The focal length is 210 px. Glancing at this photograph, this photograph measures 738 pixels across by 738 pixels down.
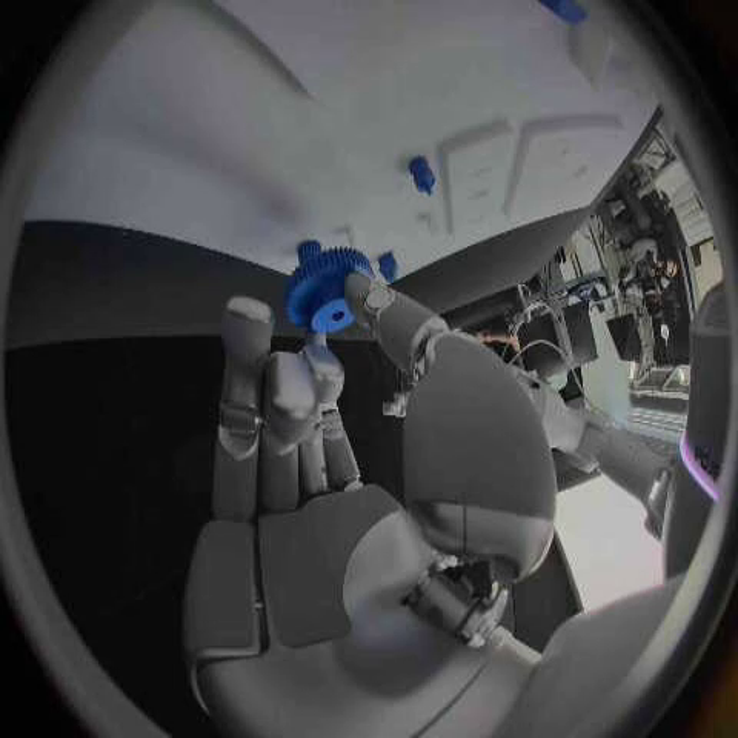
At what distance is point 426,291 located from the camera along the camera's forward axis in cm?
39.8

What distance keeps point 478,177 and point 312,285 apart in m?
0.141

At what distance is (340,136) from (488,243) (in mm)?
255

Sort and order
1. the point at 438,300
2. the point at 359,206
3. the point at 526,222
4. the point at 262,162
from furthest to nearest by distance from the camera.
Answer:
the point at 438,300
the point at 526,222
the point at 359,206
the point at 262,162

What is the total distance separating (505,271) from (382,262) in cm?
34.7

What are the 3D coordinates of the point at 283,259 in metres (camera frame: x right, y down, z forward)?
(-0.072, -0.080, 0.172)

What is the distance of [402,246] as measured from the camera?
8.34 inches

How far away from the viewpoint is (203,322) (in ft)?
0.751

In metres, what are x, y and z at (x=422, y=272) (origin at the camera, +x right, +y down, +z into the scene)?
(0.093, -0.120, 0.306)

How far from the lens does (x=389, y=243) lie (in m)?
0.200

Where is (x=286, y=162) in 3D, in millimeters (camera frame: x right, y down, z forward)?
(-42, -91, 89)

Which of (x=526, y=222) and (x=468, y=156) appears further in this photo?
(x=526, y=222)

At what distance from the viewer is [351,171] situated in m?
0.109

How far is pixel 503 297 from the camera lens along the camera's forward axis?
1.148m

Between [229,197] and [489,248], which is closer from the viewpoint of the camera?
[229,197]

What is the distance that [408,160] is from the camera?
0.108m

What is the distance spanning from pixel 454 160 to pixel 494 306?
54.57 inches

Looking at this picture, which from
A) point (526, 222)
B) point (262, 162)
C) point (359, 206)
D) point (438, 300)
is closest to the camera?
point (262, 162)

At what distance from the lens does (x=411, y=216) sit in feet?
0.541

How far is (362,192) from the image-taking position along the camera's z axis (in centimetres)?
12.8

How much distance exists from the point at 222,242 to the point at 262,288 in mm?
89

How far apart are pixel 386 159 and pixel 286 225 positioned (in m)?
0.080

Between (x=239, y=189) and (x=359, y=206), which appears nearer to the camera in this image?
(x=239, y=189)
